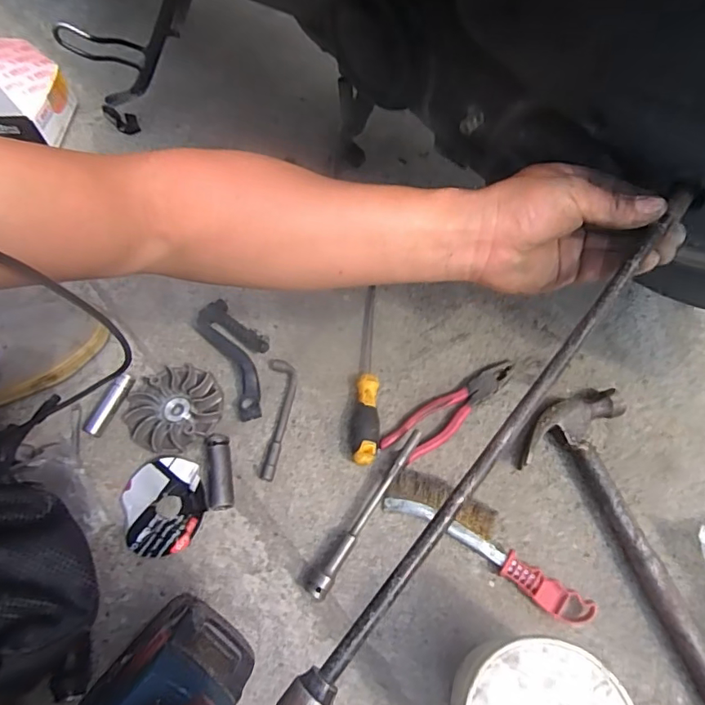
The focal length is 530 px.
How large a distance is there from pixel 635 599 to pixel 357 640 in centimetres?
40.0

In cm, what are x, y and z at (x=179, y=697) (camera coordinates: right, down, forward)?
(-11.3, 22.6, 34.6)

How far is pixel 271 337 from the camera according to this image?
0.65 m

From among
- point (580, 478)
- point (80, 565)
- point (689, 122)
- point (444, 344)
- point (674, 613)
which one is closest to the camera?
point (689, 122)

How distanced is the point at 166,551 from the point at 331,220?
1.267ft

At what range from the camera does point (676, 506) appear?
562 millimetres

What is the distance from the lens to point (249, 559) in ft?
1.78

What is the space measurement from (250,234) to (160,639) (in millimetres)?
288

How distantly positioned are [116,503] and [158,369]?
158mm

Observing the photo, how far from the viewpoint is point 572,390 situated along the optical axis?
629 mm

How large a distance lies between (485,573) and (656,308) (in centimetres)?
40.2

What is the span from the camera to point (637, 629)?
1.663 ft

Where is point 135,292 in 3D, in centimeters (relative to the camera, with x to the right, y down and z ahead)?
(-27.7, -7.7, 67.5)

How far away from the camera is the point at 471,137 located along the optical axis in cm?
47.4

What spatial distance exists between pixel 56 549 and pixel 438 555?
1.151ft

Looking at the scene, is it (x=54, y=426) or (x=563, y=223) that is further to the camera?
(x=54, y=426)

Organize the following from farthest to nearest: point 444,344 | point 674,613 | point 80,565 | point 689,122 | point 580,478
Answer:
1. point 444,344
2. point 580,478
3. point 674,613
4. point 80,565
5. point 689,122

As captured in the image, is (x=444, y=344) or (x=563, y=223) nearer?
(x=563, y=223)

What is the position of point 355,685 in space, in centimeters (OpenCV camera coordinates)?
(0.3, 31.3, 49.3)

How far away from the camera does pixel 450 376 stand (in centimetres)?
64.0

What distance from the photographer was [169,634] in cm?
37.5

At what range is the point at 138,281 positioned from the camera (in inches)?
26.82
